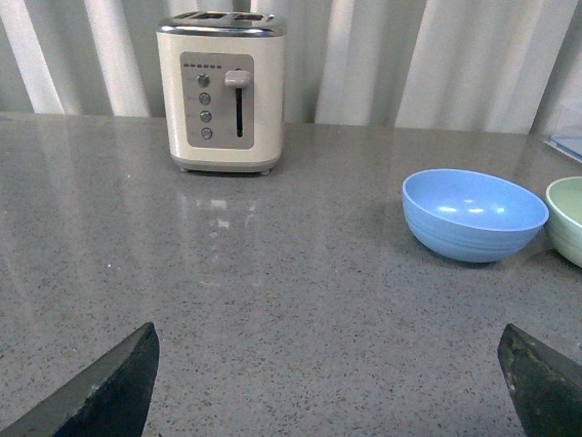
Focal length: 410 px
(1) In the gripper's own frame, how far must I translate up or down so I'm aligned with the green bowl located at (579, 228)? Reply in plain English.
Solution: The up/down offset of the green bowl located at (579, 228) from the tool axis, in the end effector's frame, is 9.5 cm down.
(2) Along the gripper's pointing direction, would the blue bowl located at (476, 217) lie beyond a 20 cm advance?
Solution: Yep
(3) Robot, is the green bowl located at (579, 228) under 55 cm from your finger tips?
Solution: Yep
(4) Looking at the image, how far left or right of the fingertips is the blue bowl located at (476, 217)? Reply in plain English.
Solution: With respect to the gripper tips, the lateral displacement of the blue bowl located at (476, 217) is 19.6 cm to the right.
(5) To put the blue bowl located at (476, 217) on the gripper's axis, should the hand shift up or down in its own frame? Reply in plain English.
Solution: To aim directly at the blue bowl located at (476, 217), the end effector must shift, in its own frame, down.
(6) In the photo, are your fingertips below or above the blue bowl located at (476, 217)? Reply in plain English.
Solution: In the photo, the fingertips are below the blue bowl located at (476, 217).
